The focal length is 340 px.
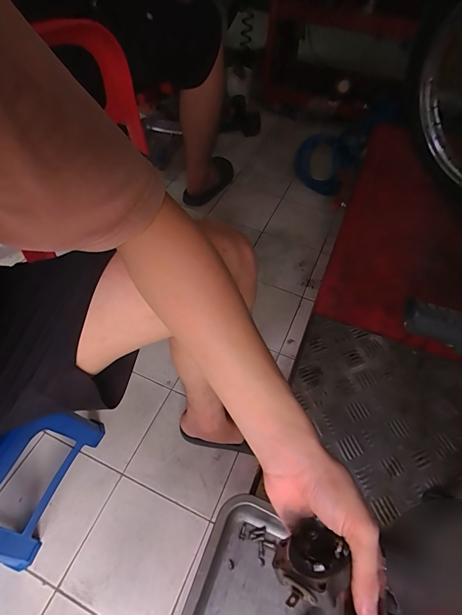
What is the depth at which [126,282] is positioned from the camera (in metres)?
0.350

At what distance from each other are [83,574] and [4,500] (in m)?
0.213

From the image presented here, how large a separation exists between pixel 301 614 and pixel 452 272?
0.660 meters

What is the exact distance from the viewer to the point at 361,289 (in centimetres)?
75.9

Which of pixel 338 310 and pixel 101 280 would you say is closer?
pixel 101 280

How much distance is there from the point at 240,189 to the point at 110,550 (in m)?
1.112

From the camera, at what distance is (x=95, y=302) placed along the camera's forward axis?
36.5 centimetres

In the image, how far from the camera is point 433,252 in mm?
759

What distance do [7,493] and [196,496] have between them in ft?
1.217

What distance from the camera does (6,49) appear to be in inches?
7.43

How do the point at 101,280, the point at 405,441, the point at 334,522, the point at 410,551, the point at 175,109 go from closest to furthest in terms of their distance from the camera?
the point at 334,522
the point at 101,280
the point at 410,551
the point at 405,441
the point at 175,109

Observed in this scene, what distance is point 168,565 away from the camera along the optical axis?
614 millimetres

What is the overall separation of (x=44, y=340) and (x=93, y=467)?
43.6cm

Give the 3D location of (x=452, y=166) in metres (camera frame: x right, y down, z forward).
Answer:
(0.576, -0.367, 0.888)

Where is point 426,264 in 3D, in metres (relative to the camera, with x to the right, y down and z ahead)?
(0.434, -0.096, 0.760)

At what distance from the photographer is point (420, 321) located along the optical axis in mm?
337

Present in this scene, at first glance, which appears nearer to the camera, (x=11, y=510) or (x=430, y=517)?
(x=430, y=517)

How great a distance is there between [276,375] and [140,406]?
0.580m

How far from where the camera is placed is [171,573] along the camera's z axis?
1.997 feet

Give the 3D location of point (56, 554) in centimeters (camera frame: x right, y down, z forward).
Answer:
(-31.8, 45.0, 62.3)

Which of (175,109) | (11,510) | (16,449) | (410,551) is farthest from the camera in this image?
(175,109)

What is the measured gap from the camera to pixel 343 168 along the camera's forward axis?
1.227 metres

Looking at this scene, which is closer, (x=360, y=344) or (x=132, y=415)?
(x=360, y=344)
